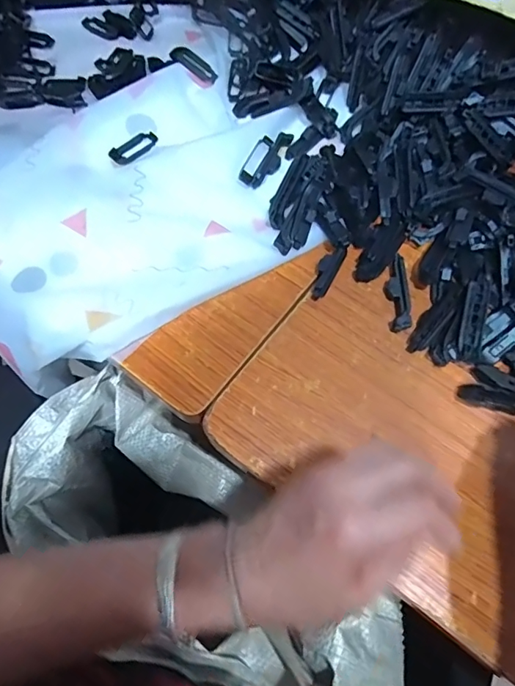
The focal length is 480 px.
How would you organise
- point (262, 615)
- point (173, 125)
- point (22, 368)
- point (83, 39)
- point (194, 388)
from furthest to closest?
point (83, 39) → point (173, 125) → point (22, 368) → point (194, 388) → point (262, 615)

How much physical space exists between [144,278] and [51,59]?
1.136 ft

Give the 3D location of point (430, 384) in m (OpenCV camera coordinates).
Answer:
(0.148, 0.035, 0.408)

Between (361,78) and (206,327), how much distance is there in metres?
0.318

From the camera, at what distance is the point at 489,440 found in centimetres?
38.8

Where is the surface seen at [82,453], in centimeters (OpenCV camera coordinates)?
(-17.4, 11.0, 47.4)

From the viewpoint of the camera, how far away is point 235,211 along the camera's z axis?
469 millimetres

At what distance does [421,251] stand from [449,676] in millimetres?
377

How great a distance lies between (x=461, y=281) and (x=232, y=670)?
400mm

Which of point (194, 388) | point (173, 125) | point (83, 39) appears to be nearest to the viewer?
point (194, 388)

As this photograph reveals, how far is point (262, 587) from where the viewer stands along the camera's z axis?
257 millimetres

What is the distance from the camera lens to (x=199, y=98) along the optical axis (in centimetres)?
52.1

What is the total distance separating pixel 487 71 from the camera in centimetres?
43.2

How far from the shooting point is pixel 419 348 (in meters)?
0.419

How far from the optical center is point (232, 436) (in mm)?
392

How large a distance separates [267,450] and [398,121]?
13.99 inches

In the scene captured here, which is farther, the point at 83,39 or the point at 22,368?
the point at 83,39

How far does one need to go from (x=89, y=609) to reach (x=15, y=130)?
0.467 meters

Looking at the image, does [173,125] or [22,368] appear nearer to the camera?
[22,368]

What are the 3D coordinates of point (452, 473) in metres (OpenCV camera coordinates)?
(0.154, 0.103, 0.377)

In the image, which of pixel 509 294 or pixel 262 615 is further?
pixel 509 294

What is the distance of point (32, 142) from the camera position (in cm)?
47.9

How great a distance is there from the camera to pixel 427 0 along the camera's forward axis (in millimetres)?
475
